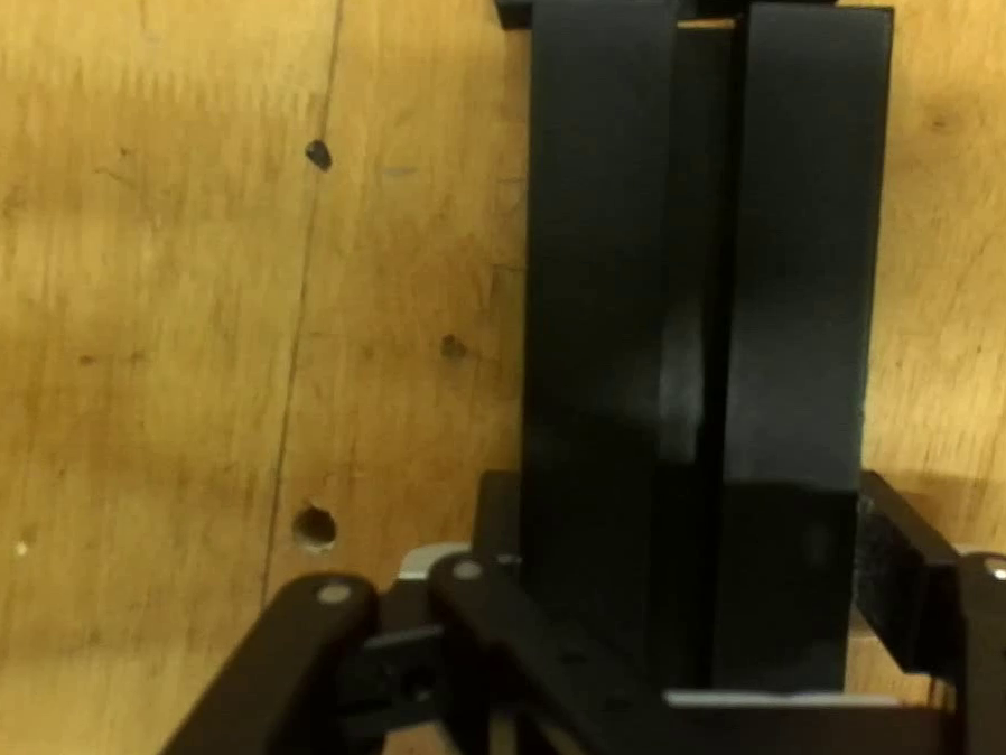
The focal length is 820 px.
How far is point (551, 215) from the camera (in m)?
0.145
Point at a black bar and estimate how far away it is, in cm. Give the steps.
Position in the image: (817, 56)
Opposite edges: (729, 343), (866, 352)
Size in the image = √((866 - 729)² + (352 - 343)²) = 137 px
Physical size ≈ 2.5 cm
Distance = focal length · physical size / size in the image = 820 · 2.5 / 137 = 15.0 cm
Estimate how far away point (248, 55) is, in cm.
16.5
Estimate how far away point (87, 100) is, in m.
0.168
